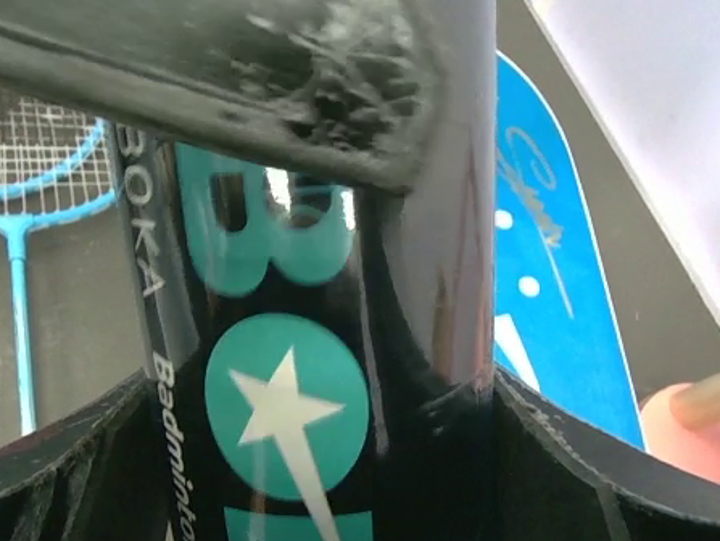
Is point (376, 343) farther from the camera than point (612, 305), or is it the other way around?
point (612, 305)
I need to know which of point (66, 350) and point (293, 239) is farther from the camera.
point (66, 350)
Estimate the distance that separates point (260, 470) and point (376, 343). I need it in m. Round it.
0.03
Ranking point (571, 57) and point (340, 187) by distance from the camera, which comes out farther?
point (571, 57)
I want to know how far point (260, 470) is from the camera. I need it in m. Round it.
0.10
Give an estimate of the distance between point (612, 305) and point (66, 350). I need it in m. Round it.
0.43
